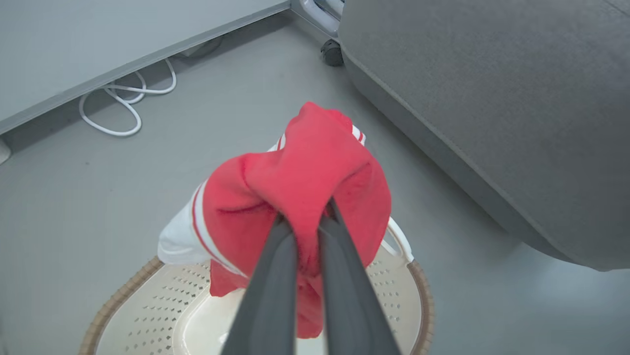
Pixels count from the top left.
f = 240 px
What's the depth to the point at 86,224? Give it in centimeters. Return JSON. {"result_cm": 37.6}
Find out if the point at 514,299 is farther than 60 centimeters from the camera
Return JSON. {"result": false}
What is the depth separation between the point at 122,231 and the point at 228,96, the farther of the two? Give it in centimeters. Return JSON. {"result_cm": 14.6}
